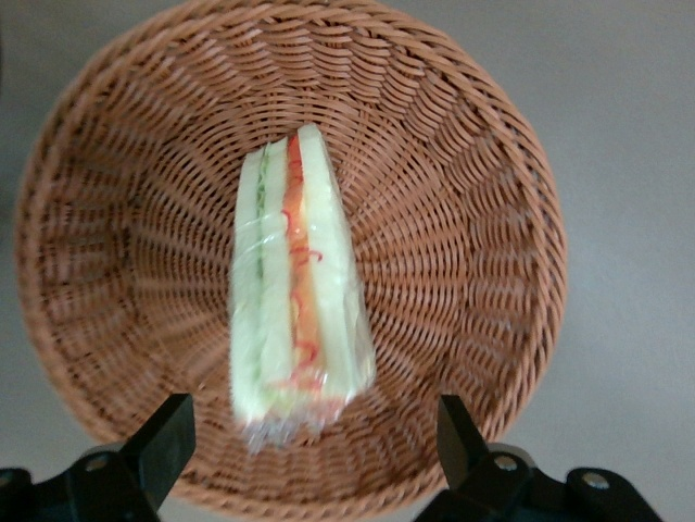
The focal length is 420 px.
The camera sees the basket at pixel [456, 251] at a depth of 25.8 cm.
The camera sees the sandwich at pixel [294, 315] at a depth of 16.7 cm.
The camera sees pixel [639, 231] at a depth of 27.0 cm.
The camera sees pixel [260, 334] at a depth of 16.6 cm.
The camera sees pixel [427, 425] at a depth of 26.1 cm.
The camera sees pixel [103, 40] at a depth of 25.1 cm.
